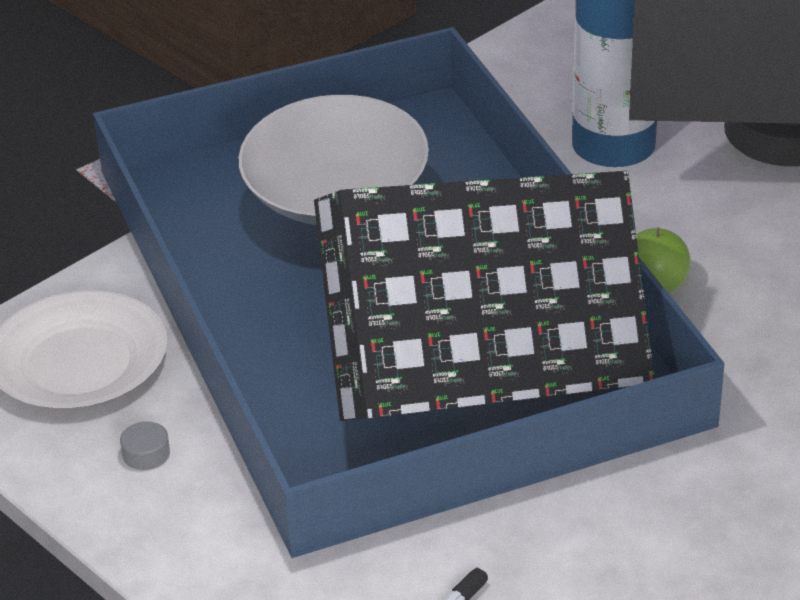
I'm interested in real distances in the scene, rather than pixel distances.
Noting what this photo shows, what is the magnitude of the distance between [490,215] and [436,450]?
8.21 inches

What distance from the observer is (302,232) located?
202.3cm

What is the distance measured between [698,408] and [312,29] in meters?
1.77

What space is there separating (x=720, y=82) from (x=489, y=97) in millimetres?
285

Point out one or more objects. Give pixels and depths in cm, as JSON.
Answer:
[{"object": "box", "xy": [482, 291], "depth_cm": 171.4}, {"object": "bowl", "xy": [330, 151], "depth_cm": 202.7}]

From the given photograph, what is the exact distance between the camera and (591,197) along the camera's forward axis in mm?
1770

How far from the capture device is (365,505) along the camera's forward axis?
1678 millimetres

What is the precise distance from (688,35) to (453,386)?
1.433 feet

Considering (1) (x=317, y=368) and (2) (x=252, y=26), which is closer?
(1) (x=317, y=368)

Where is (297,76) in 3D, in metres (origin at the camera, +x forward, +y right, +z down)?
(2.133, -0.108, -0.235)

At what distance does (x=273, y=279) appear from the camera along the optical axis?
196.6cm

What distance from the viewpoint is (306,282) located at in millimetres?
1961

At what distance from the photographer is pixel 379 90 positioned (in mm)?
2184

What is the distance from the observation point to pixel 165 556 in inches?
66.54

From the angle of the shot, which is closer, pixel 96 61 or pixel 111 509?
pixel 111 509

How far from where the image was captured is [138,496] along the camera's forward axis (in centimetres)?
174.6

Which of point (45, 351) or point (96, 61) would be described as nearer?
point (45, 351)

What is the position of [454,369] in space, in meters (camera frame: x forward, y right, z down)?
(1.695, 0.046, 0.058)
